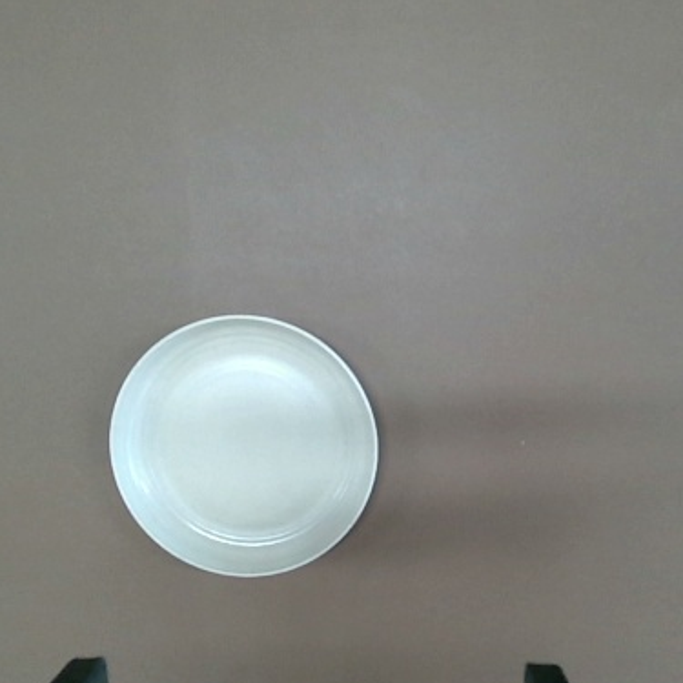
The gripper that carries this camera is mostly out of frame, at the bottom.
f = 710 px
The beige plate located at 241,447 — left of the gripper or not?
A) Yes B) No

A

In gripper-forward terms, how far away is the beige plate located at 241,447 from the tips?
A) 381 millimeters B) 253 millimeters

A

